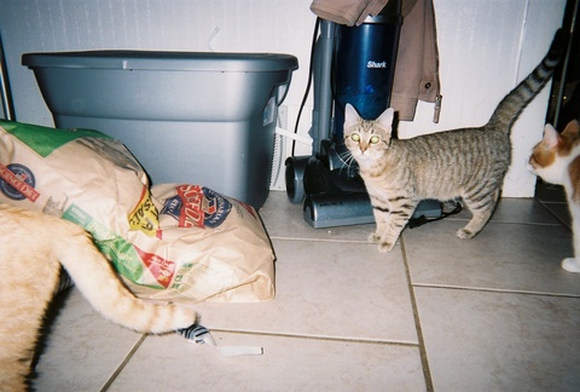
The vacuum cleaner base — how long is it in cm? Tell me briefly.
Answer:
Best guess, 31.8cm.
the vacuum cleaner base vs the plastic bin lid, which is further away
Tell me briefly.
Answer:
It would be the vacuum cleaner base.
Measure the plastic bin lid for me, longest side. In cm, please. Tell me briefly.
Answer:
That's around 53.2cm.
